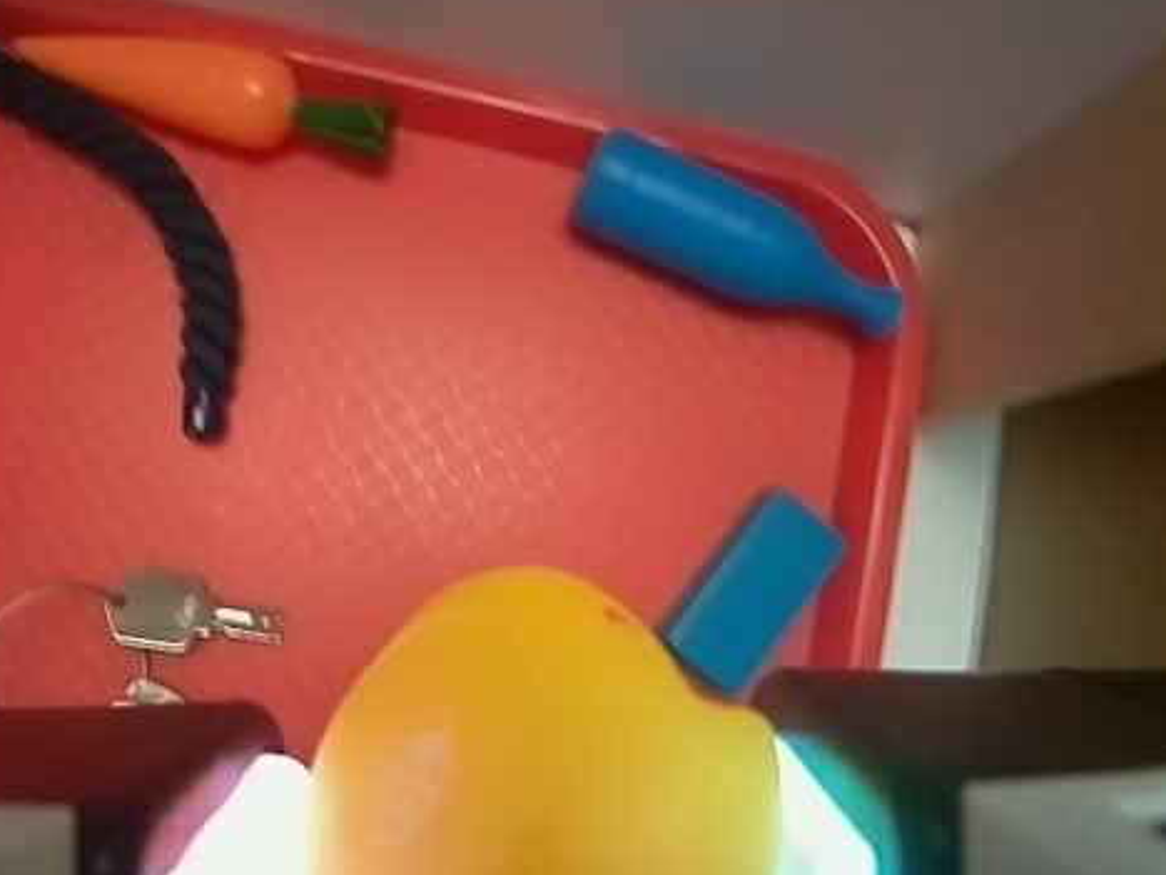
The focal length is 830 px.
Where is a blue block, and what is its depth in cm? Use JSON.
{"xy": [753, 587], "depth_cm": 25.6}
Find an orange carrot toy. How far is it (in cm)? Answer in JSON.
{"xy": [188, 90], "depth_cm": 25.2}
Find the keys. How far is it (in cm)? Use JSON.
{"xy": [178, 609], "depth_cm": 24.3}
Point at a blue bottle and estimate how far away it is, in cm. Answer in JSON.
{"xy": [723, 233], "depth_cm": 25.7}
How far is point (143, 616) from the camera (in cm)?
24.1
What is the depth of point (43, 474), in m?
0.251
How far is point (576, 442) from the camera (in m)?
0.268
